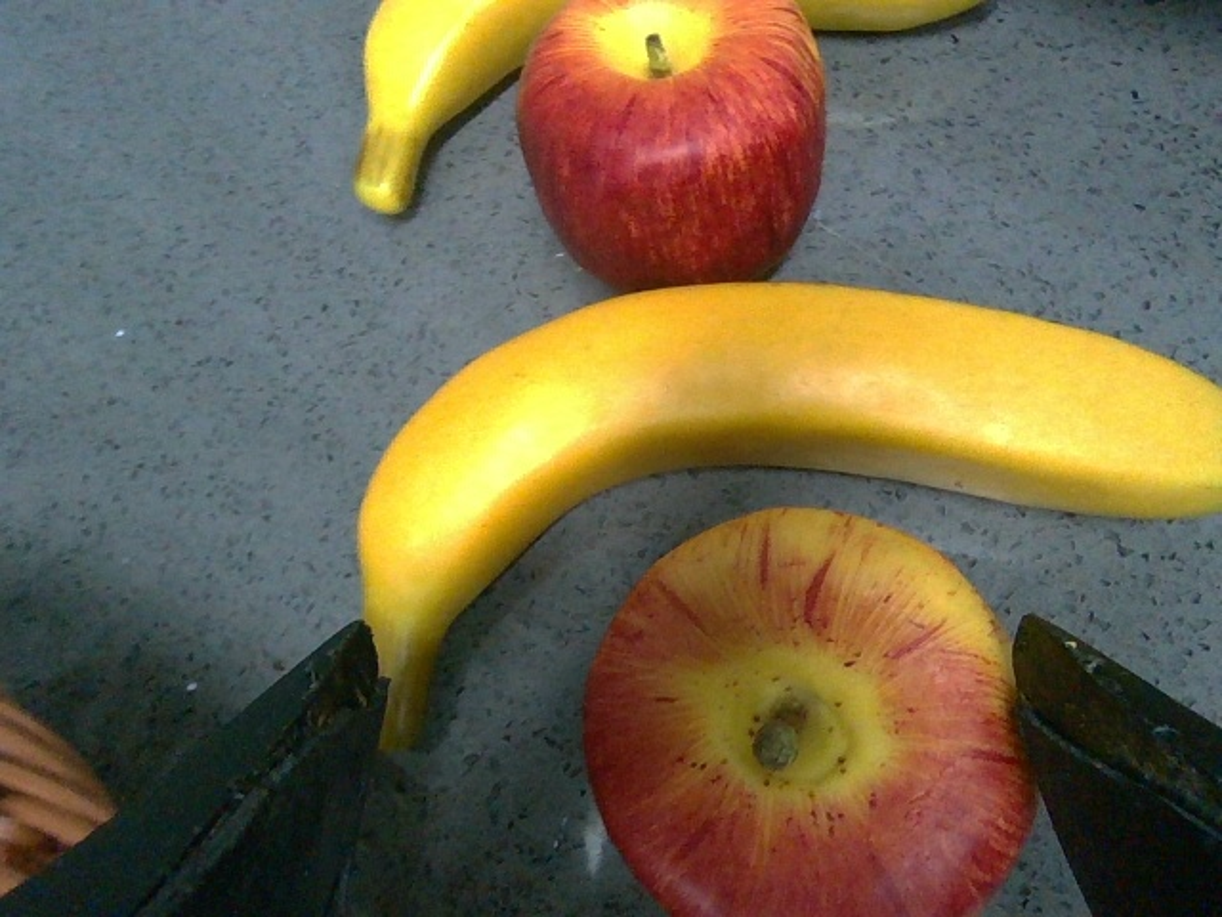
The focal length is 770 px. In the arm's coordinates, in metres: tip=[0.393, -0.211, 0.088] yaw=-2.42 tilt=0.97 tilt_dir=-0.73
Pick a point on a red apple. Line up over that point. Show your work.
Red apple: at (814, 715)
Going straight down, the gripper lands at: (682, 647)
Error right in the image ≈ 0.018 m
Error up in the image ≈ -0.010 m
Image right, in the arm's axes = (cos(yaw), sin(yaw)) = (cos(-2.42), sin(-2.42)) = (-0.751, -0.661)
Image up, in the arm's axes = (-sin(yaw), cos(yaw)) = (0.661, -0.751)
Move = error right × image right + error up × image up = 0.018 × (-0.751, -0.661) + (-0.010) × (0.661, -0.751) = (-0.020, -0.004) m
New position = tip + move = (0.393, -0.211) + (-0.020, -0.004) = (0.373, -0.215) m
Length of the move = √((-0.020)² + (-0.004)²) = 0.02040 m
Already lined up (within 0.02 m)? 0.02040 ≥ 0.02, so no
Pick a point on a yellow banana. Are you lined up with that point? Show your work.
Yellow banana: at (764, 411)
Going straight down, the gripper lands at: (682, 647)
Error right in the image ≈ 0.016 m
Error up in the image ≈ 0.050 m
Image right, in the arm's axes = (cos(yaw), sin(yaw)) = (cos(-2.42), sin(-2.42)) = (-0.751, -0.661)
Image up, in the arm's axes = (-sin(yaw), cos(yaw)) = (0.661, -0.751)
Move = error right × image right + error up × image up = 0.016 × (-0.751, -0.661) + 0.050 × (0.661, -0.751) = (0.021, -0.048) m
New position = tip + move = (0.393, -0.211) + (0.021, -0.048) = (0.414, -0.259) m
Length of the move = √(0.021² + (-0.048)²) = 0.052 m
Lined up (within 0.02 m)? 0.052 ≥ 0.02, so no
